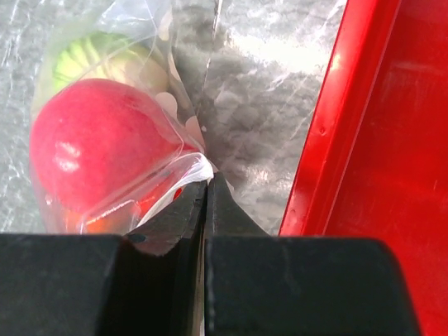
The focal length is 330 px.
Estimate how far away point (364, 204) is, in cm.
23.3
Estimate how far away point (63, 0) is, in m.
0.347
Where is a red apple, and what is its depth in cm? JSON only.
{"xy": [101, 136], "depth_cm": 16.9}
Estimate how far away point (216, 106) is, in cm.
28.1
